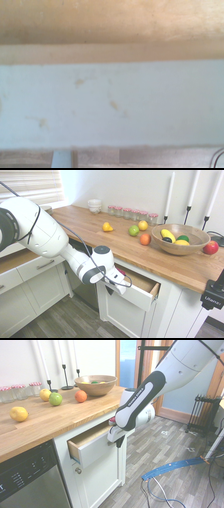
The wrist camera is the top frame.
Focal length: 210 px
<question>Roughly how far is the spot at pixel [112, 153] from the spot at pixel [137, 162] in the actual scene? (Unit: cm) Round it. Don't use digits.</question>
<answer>Ten centimetres</answer>
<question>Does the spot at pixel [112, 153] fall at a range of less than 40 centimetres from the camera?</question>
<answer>No</answer>
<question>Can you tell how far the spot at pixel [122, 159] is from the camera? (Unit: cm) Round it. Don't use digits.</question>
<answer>Eighty-four centimetres</answer>
